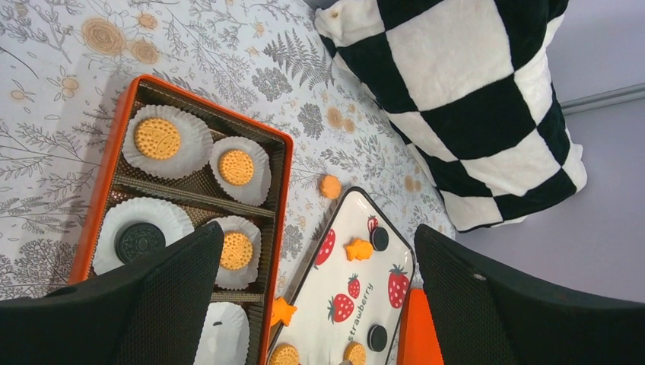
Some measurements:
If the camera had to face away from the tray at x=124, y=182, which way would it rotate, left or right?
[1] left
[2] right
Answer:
[2]
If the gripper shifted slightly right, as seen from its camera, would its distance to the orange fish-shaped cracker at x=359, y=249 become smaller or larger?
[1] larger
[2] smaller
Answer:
[2]
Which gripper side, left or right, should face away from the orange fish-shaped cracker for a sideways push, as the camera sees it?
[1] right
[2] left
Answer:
[2]
